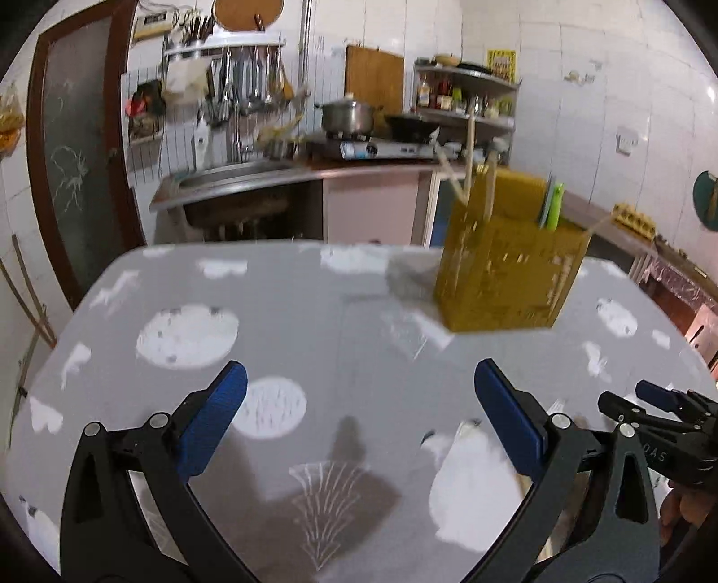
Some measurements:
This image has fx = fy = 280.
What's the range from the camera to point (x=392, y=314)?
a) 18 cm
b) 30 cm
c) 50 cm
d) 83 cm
b
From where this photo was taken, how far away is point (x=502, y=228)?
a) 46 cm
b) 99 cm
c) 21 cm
c
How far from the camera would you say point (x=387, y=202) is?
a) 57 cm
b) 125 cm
b
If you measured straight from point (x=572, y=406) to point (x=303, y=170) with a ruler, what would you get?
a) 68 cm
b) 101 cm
b
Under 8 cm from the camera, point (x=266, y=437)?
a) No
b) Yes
a
